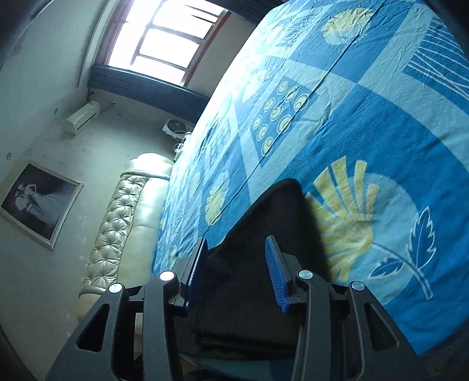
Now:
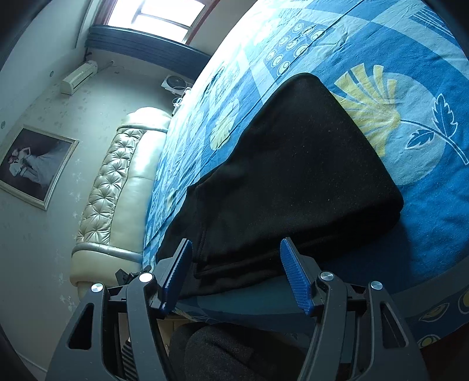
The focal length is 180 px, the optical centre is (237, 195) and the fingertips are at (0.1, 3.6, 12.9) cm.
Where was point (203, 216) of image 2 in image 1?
[199, 295]
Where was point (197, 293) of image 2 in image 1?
[198, 355]
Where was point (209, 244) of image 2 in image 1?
[205, 321]
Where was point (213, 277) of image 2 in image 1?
[209, 347]
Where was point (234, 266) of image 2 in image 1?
[223, 345]
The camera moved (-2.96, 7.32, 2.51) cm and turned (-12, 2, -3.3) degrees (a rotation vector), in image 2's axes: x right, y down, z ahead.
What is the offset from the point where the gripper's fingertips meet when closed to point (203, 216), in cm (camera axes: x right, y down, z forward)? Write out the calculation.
Same point in image 1: (199, 295)
Lens distortion: too large to triangulate
Depth ≈ 26.0 cm
Right of the camera = (x - centre x) × depth / focal length = (203 - 237) × 26.0 / 180 = -4.9 cm
Down from the camera = (y - centre y) × depth / focal length = (216 - 195) × 26.0 / 180 = 3.0 cm
From the fingertips = (right, down, depth) - fingertips = (-4.9, 3.0, 26.0) - (0.1, 3.6, 12.9) = (-5.0, -0.6, 13.1) cm
Between the fingers? no
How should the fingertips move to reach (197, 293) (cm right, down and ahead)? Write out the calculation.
Same point in image 1: (198, 355)
Lens distortion: too large to triangulate
Depth ≈ 23.0 cm
Right of the camera ≈ -5.9 cm
Down from the camera ≈ 14.4 cm
From the fingertips = (right, down, depth) - fingertips = (-5.9, 14.4, 23.0) - (0.1, 3.6, 12.9) = (-6.0, 10.8, 10.1) cm
Between the fingers? no
